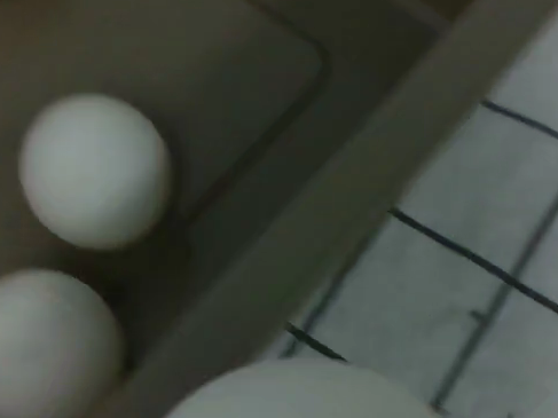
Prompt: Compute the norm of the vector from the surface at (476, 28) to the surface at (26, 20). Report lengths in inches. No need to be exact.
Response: roughly 6 in

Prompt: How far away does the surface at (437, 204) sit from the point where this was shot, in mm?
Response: The camera is 296 mm from the surface at (437, 204).

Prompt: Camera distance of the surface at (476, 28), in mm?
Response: 213 mm or so.

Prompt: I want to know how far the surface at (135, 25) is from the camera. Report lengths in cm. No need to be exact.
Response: Roughly 32 cm from the viewpoint.

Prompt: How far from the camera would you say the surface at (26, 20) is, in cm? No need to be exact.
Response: 32 cm.

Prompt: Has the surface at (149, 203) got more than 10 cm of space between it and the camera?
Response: Yes.

